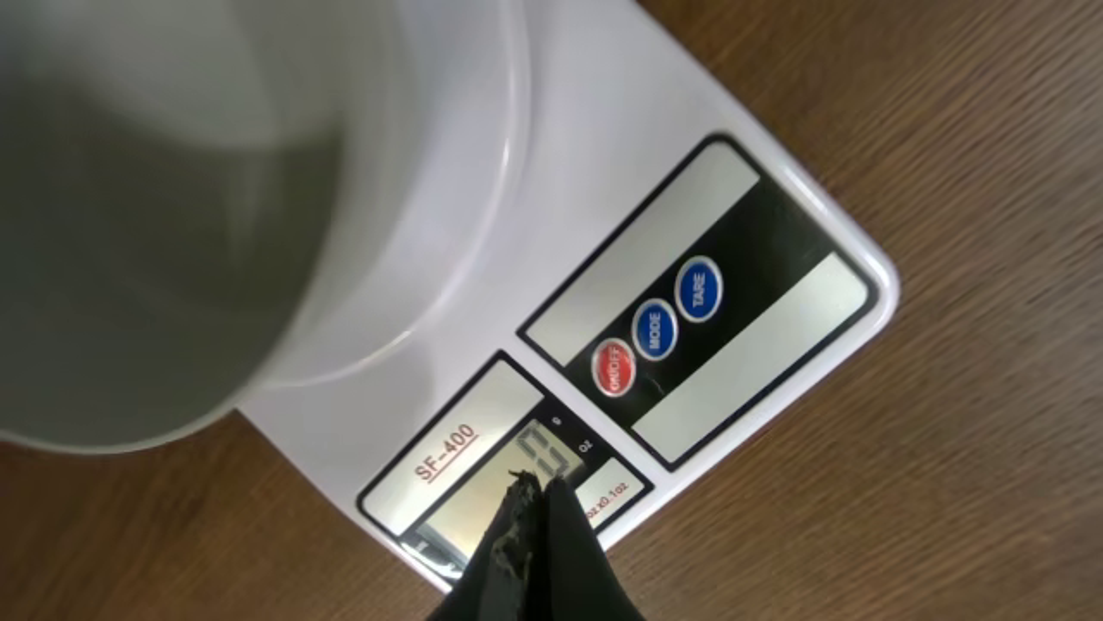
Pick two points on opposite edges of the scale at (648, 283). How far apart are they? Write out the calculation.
True size ≈ 15.1 cm
Edges: (321, 490), (728, 95)
Size in pixels = √((728 − 321)² + (490 − 95)²) = 567 px
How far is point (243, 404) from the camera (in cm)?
16.0
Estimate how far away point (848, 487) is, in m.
0.154
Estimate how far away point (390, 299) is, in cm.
12.8
